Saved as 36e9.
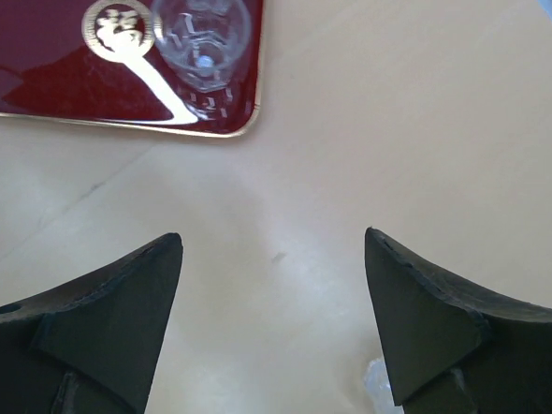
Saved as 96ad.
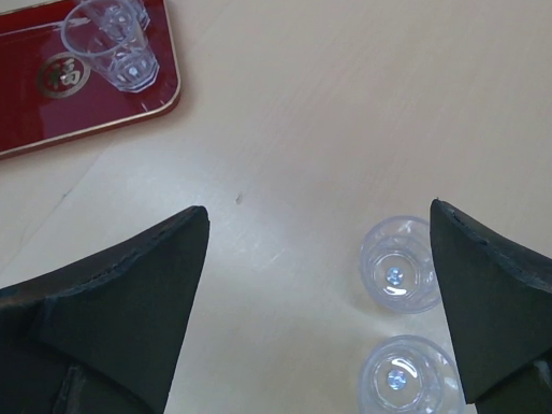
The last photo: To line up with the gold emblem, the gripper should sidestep left.
